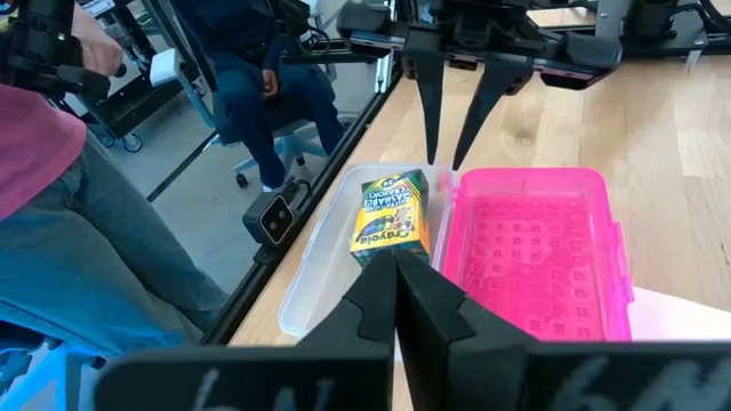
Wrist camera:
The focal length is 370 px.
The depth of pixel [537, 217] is 37cm.
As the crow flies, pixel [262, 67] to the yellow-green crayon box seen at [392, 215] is 118cm.
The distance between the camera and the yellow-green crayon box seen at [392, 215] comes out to 37cm.
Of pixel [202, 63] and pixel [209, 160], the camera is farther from pixel [209, 160].
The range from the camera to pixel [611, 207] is 36cm.
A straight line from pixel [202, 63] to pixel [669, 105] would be 149cm long.
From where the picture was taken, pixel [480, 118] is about 25cm away.
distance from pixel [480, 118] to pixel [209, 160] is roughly 215cm
